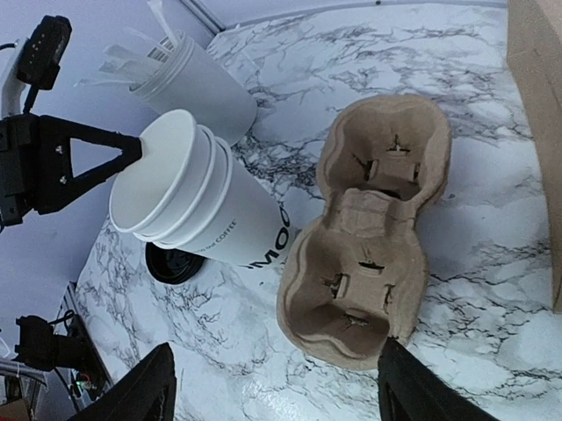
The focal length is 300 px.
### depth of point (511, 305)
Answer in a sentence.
The distance from the camera to point (511, 305) is 168 millimeters.

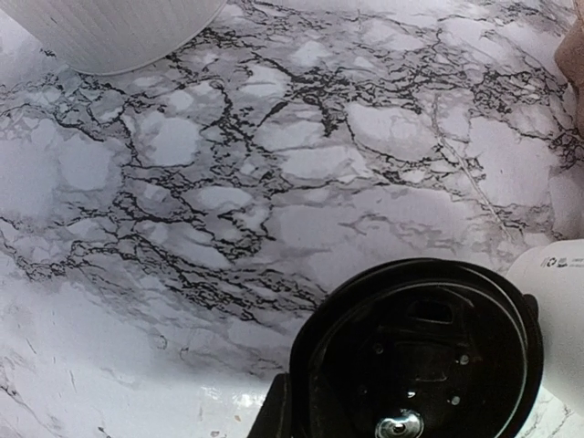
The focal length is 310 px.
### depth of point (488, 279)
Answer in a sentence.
The distance from the camera to point (488, 279) is 85 millimeters.

